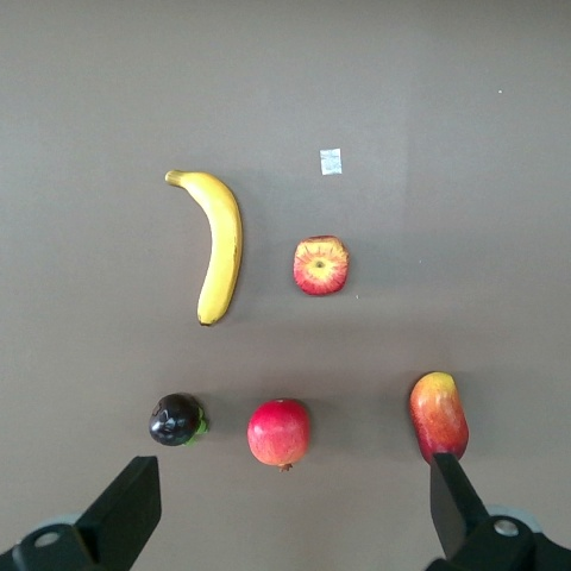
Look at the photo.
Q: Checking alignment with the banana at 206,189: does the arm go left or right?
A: left
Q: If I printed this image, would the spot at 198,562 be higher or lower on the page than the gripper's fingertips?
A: lower
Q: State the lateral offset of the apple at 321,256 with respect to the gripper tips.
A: right by 4 mm
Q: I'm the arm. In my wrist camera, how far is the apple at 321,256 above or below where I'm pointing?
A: up by 69 mm
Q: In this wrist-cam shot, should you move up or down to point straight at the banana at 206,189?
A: up
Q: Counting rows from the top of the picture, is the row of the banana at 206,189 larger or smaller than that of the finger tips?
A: smaller
